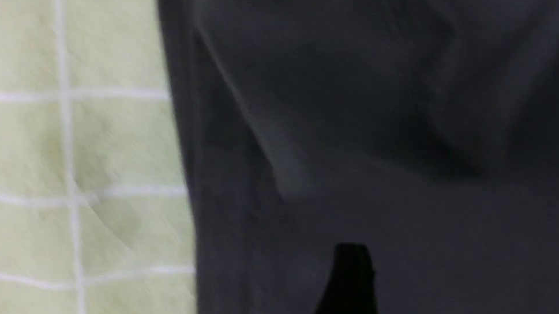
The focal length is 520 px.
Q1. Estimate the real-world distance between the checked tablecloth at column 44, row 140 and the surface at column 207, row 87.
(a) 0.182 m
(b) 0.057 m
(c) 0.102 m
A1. b

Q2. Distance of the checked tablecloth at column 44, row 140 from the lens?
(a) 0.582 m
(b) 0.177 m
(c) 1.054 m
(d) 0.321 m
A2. b

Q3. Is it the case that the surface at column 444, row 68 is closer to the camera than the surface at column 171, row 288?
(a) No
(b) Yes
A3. b

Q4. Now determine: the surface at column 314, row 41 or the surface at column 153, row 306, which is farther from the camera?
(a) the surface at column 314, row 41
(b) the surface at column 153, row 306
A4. b

